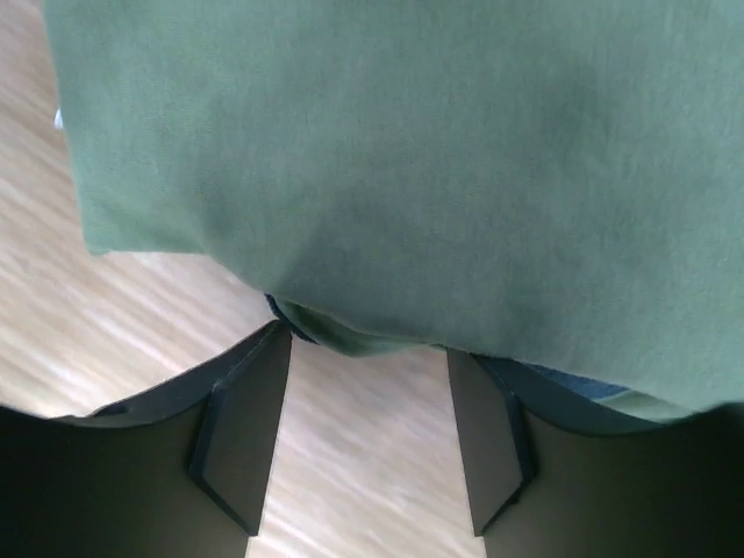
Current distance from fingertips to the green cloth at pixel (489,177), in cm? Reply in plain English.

Measured from the fingertips, the green cloth at pixel (489,177) is 6.7 cm away.

